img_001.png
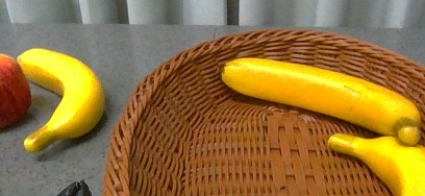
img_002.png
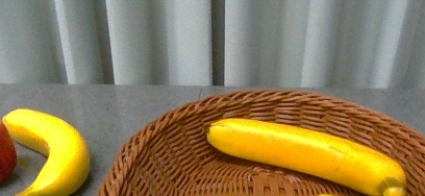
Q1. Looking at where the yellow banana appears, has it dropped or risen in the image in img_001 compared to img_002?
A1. risen

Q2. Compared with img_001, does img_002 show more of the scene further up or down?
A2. up

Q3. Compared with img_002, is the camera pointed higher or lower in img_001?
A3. lower

